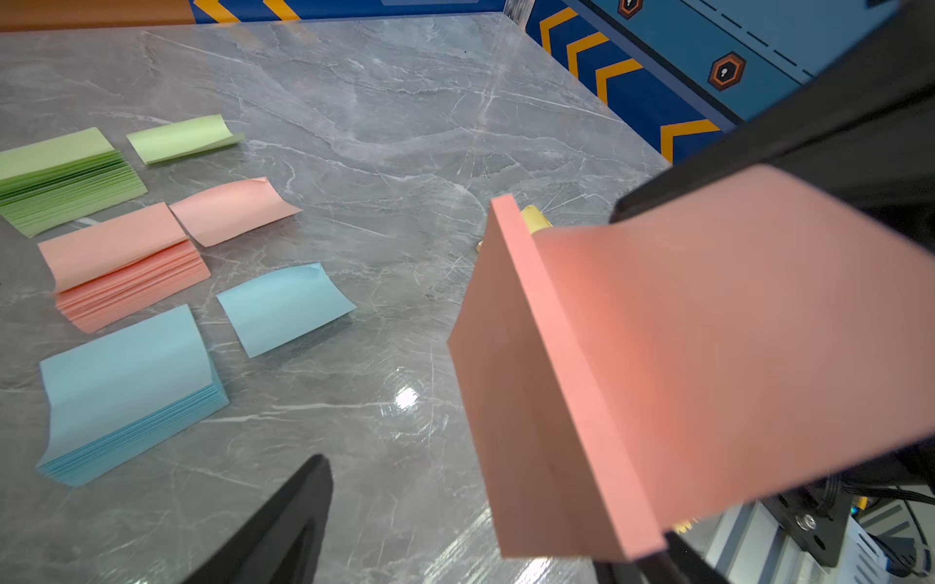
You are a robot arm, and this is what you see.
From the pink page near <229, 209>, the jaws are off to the right as seen in the photo.
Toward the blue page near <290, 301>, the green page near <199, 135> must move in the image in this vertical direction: down.
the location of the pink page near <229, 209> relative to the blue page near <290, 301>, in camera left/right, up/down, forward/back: 0.07 metres to the left, 0.07 metres up and 0.03 metres forward
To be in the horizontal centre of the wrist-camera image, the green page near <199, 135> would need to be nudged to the right.
